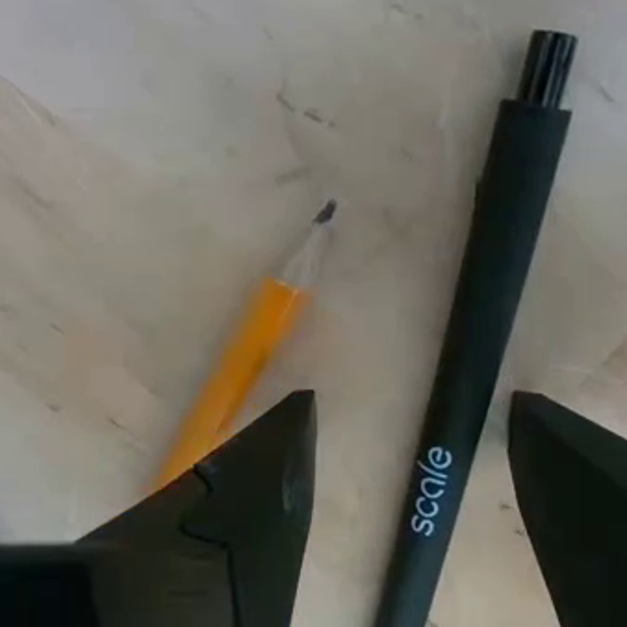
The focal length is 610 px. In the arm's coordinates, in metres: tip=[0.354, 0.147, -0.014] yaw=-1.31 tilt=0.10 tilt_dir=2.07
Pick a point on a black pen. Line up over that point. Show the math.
Black pen: at (468, 342)
Spot straight below the gripper: (426, 420)
Gap right in the image ≈ 0.006 m
Gap up in the image ≈ 0.018 m
Image right, in the arm's axes = (cos(yaw), sin(yaw)) = (cos(-1.31), sin(-1.31)) = (0.258, -0.966)
Image up, in the arm's axes = (-sin(yaw), cos(yaw)) = (0.966, 0.258)
Move = gap right × image right + gap up × image up = 0.006 × (0.258, -0.966) + 0.018 × (0.966, 0.258) = (0.019, -0.001) m
Target = tip + move = (0.354, 0.147) + (0.019, -0.001) = (0.373, 0.146) m
Distance to move = √(0.019² + (-0.001)²) = 0.019 m
Lined up before the move (within 0.02 m)? 0.019 < 0.02, so yes
